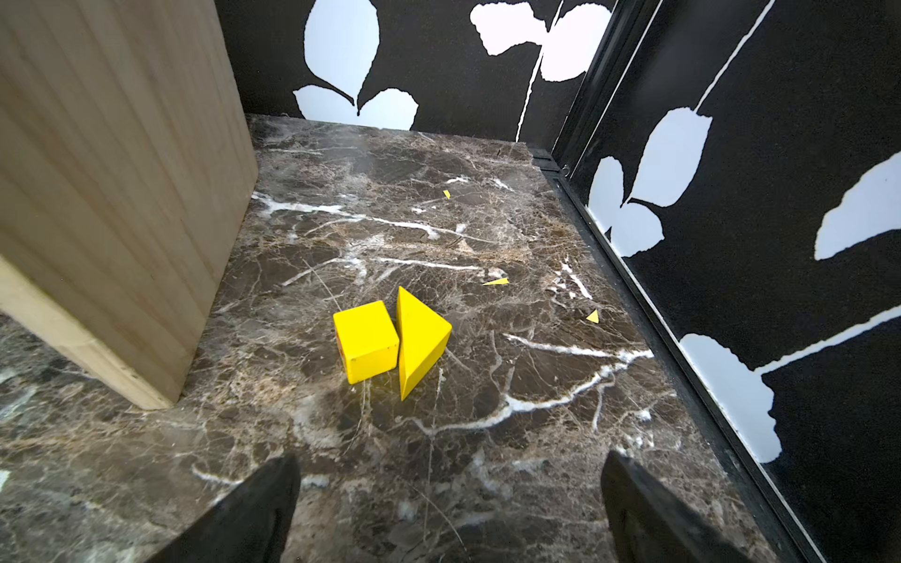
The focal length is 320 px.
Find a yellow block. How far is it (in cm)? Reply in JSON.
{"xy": [367, 335], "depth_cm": 17.0}
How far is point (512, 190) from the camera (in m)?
0.347
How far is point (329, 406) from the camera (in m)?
0.173
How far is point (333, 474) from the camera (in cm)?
15.4
